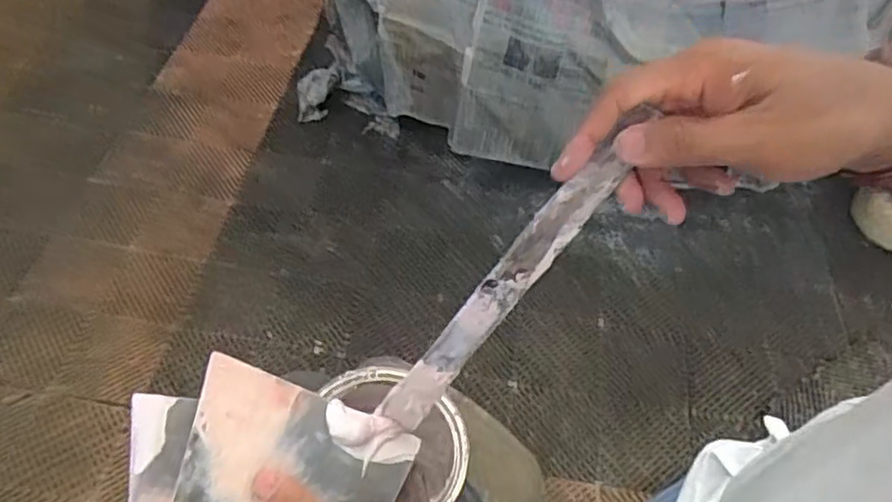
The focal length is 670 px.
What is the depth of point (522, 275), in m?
0.40
